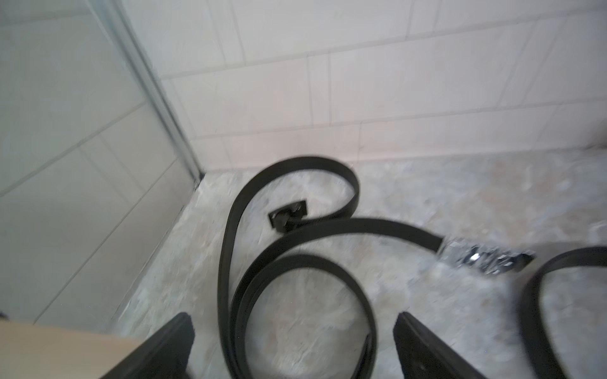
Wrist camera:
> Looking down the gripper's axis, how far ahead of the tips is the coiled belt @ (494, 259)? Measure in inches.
4.7 inches along the approach axis.
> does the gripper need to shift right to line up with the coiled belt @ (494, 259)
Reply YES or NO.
YES.
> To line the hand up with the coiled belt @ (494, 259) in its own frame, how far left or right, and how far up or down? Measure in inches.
It's 8.8 inches to the right and 3.1 inches down.
